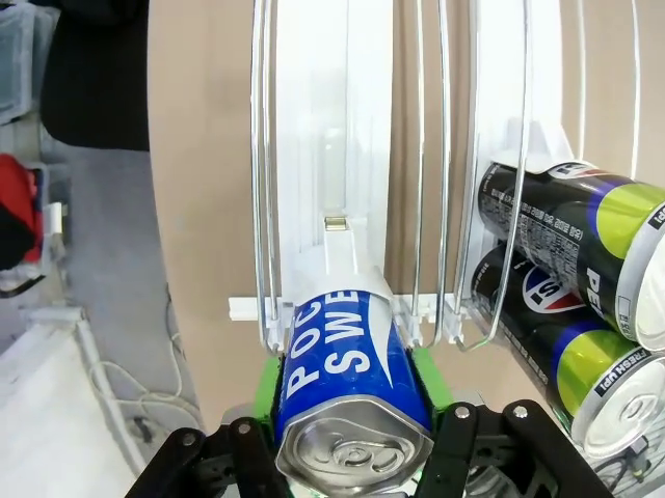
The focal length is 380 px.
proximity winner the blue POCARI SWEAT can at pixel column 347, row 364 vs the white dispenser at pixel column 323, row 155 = blue POCARI SWEAT can
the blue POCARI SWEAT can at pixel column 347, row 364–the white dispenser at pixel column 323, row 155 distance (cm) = 13.4
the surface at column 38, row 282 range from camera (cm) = 119.2
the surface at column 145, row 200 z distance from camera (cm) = 111.8
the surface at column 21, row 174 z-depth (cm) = 87.0
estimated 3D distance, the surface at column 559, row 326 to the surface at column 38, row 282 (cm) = 165.9
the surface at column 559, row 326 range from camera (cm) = 14.4
